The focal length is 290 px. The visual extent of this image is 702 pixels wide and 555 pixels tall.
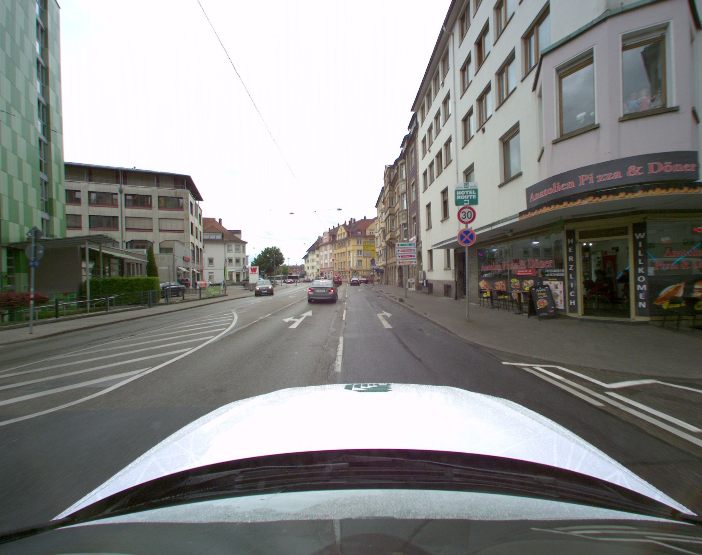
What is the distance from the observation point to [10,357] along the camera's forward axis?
22.1 feet

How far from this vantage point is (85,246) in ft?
56.8

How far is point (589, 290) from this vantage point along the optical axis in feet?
33.1

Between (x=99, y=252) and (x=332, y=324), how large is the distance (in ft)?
72.9

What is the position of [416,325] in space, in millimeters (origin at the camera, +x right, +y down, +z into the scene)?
(2219, 1576, 9471)

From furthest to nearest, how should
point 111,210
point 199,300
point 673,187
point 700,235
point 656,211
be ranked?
1. point 111,210
2. point 199,300
3. point 700,235
4. point 656,211
5. point 673,187

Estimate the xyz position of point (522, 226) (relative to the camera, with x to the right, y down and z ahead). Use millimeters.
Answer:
(5919, -1716, 9547)

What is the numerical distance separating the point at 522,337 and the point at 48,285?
25.7m

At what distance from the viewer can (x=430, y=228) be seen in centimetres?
2199

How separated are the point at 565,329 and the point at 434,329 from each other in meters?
3.41

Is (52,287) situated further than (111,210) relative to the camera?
No

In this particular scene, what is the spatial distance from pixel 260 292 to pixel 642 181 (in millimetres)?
27715

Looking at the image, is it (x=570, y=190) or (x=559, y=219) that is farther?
(x=559, y=219)

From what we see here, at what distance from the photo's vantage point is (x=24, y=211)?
17885 millimetres

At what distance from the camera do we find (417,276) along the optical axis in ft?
88.7

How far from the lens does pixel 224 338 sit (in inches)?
295

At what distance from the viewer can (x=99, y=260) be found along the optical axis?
22.6m

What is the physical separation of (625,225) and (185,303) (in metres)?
23.6

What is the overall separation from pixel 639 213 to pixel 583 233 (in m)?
1.21

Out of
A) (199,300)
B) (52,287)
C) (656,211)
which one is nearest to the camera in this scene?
(656,211)

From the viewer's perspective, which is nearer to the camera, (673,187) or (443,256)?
(673,187)

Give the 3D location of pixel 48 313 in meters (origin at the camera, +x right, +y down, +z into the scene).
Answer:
(-14.97, 1.77, 14.98)

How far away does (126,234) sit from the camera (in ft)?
129
